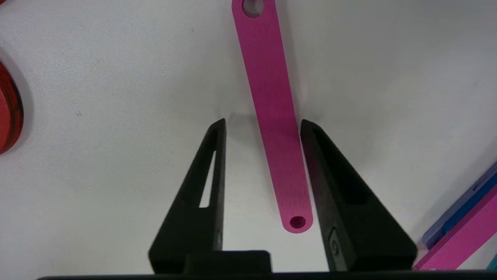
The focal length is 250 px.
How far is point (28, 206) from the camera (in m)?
0.147
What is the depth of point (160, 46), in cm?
11.3
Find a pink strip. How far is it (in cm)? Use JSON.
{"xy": [258, 29], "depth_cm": 10.5}
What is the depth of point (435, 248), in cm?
14.5
